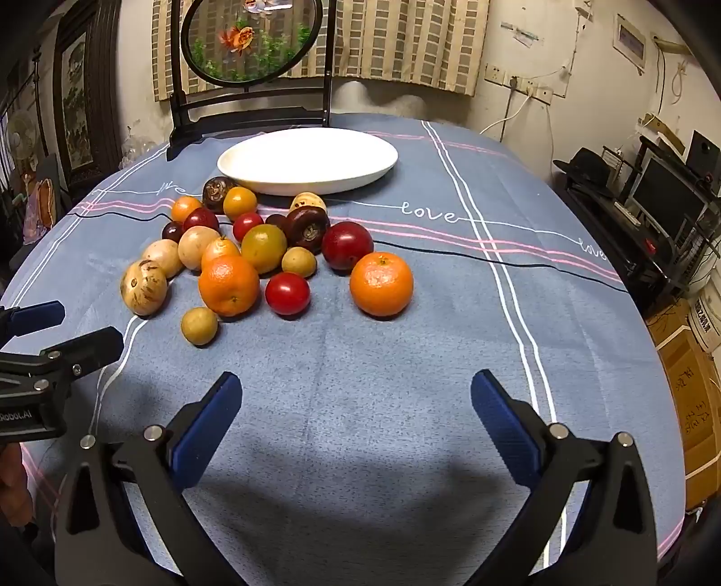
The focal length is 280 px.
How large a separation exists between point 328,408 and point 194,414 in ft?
0.291

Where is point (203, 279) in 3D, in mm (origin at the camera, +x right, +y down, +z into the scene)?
(-105, -10, 168)

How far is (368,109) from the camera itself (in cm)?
98.4

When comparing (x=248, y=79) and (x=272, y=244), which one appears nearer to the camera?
(x=272, y=244)

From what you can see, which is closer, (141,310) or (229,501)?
(229,501)

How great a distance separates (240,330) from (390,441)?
0.406 feet

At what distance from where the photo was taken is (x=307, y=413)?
0.144 metres

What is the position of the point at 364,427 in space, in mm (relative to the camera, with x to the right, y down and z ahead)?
(4, 73, 141)

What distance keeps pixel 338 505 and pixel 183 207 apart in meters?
0.301

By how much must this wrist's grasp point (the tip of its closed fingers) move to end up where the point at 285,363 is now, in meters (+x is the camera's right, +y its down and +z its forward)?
(-0.046, 0.007, 0.037)

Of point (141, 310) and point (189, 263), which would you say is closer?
point (141, 310)

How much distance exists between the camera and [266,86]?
2.880 ft

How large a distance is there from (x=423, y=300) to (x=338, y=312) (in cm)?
6.6

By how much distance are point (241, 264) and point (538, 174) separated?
4.622 feet

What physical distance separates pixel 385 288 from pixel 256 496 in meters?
0.148

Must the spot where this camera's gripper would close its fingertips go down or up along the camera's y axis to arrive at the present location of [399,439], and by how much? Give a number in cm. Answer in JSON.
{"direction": "down", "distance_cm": 4.3}

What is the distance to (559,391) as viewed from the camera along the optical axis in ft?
0.497

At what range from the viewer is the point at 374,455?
0.130 metres

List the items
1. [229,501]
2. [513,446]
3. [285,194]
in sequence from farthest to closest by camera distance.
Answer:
[285,194], [229,501], [513,446]

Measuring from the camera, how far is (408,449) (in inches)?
5.20

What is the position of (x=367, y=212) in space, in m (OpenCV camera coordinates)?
(0.011, -0.089, 0.293)

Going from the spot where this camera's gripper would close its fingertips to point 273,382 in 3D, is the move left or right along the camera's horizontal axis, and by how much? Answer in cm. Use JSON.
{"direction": "left", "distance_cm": 5.2}

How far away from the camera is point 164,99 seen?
83.4 cm

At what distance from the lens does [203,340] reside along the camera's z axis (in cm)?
16.4

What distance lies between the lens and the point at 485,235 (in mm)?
274

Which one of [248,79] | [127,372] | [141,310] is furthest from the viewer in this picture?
[248,79]

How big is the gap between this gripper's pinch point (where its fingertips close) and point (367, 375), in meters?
0.037
